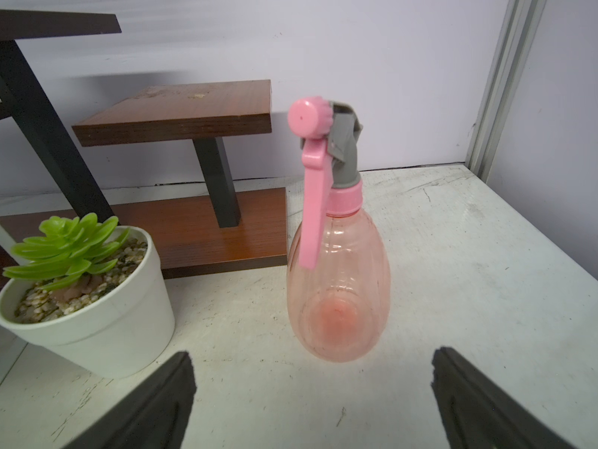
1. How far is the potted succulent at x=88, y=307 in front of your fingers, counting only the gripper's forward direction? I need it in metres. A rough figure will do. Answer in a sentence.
Along the gripper's pointing direction, the potted succulent at x=88, y=307 lies ahead of the fingertips by 0.05 metres.
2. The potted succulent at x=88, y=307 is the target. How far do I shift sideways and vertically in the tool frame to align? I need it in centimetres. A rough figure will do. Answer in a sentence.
In the end effector's frame, pointing the fingers straight at the potted succulent at x=88, y=307 calls for a shift of 14 centimetres left and 3 centimetres down.
